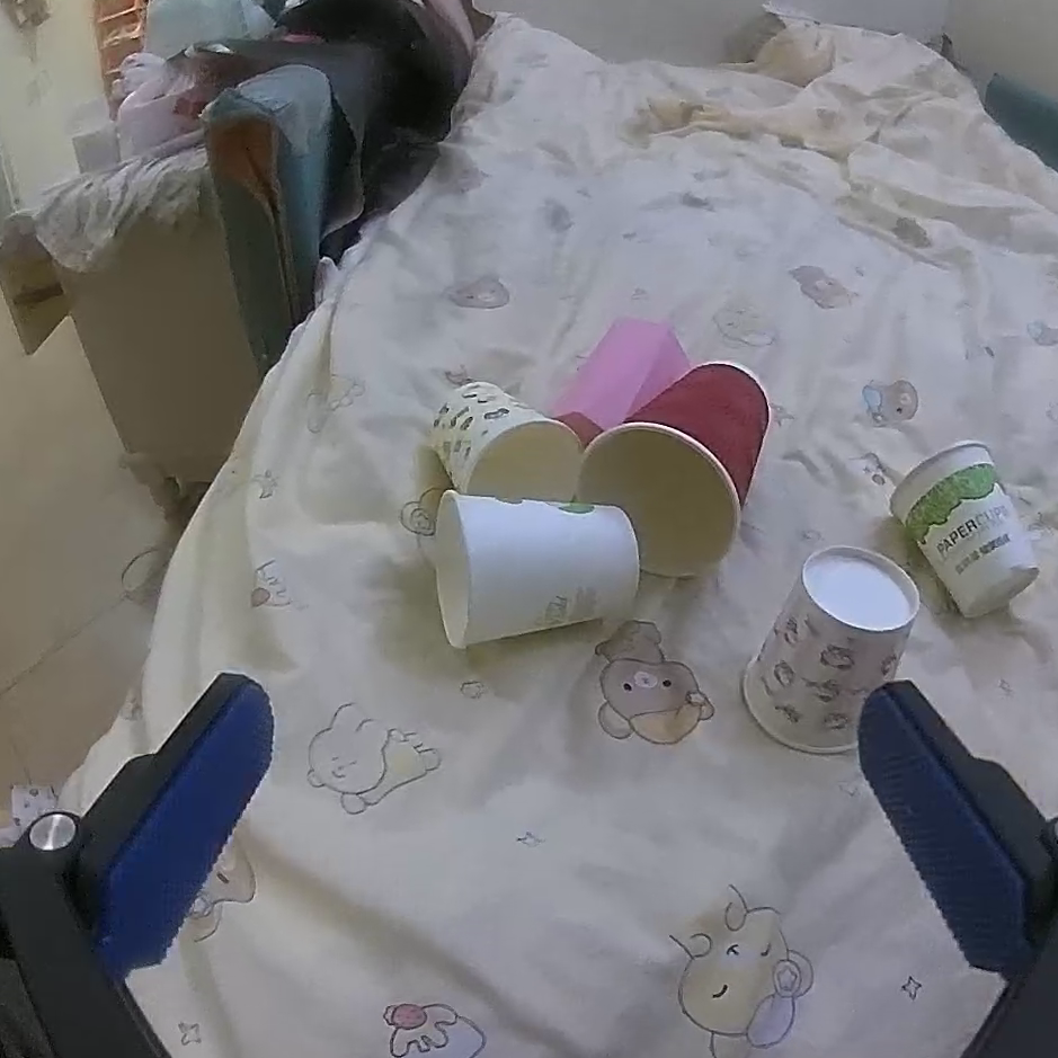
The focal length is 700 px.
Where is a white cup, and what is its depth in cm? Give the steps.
Pixel: (517, 568)
Opposite edges: (528, 500), (545, 628)
Size in pixels = sqrt((545 - 528)^2 + (628 - 500)^2) = 129 px
Real size ≈ 5.6 cm
Distance from the camera = focal length * real size / size in pixels = 700 * 5.6 / 129 = 30.4 cm
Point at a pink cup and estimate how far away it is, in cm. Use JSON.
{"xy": [637, 359], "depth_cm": 41.9}
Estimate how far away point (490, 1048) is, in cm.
15.7
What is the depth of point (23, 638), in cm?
87.7
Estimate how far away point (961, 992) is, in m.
0.183
